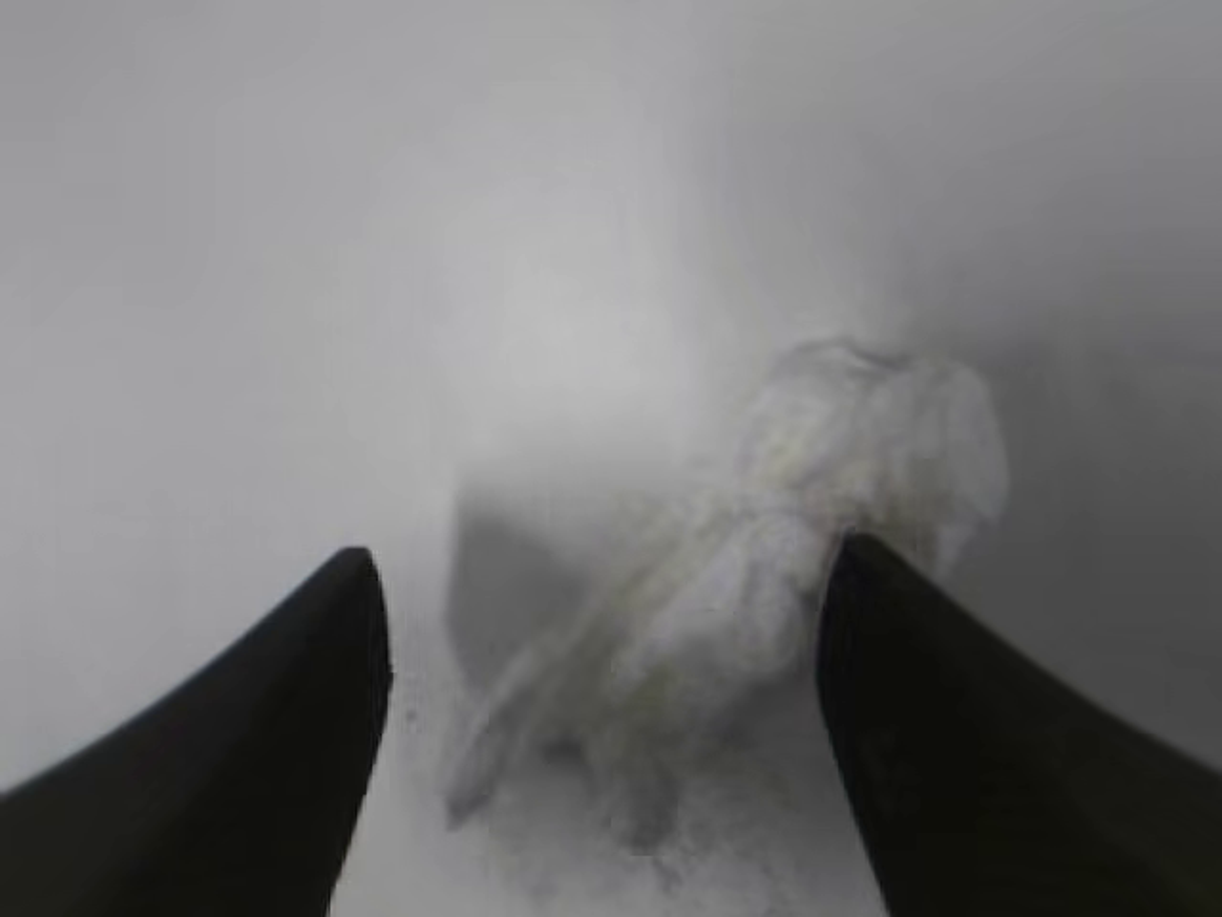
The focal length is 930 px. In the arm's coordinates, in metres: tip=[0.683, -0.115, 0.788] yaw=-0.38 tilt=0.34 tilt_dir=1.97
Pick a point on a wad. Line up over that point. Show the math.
Wad: pixel (764, 572)
Going straight down, the gripper lands at: (616, 603)
Offset right in the picture ≈ 0.020 m
Offset up in the picture ≈ 0.007 m
Picture right, in the arm's axes = (cos(yaw), sin(yaw)) = (cos(-0.38), sin(-0.38)) = (0.929, -0.371)
Picture up, in the arm's axes = (-sin(yaw), cos(yaw)) = (0.371, 0.929)
Move = offset right × picture right + offset up × picture up = 0.020 × (0.929, -0.371) + 0.007 × (0.371, 0.929) = (0.021, -0.001) m
New position = tip + move = (0.683, -0.115) + (0.021, -0.001) = (0.704, -0.116) m
Distance to move = √(0.021² + (-0.001)²) = 0.021 m
Lined up before the move (within 0.02 m)? 0.021 ≥ 0.02, so no
